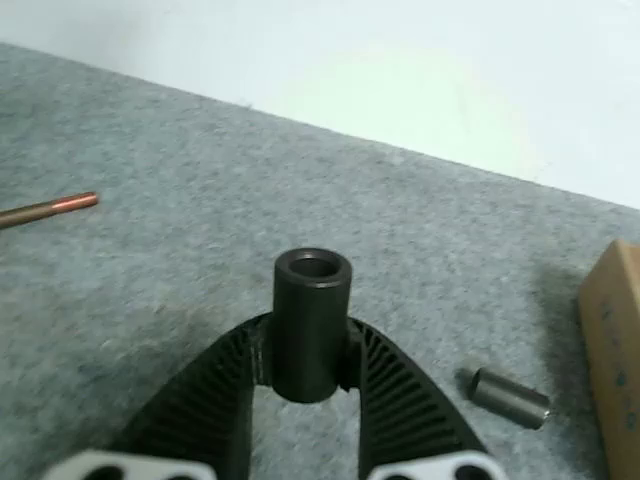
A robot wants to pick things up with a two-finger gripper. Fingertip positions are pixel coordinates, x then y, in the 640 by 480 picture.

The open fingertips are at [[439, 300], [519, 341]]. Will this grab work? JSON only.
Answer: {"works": false, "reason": "misses"}

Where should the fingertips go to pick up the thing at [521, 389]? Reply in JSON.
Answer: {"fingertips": [[496, 436], [510, 376]]}

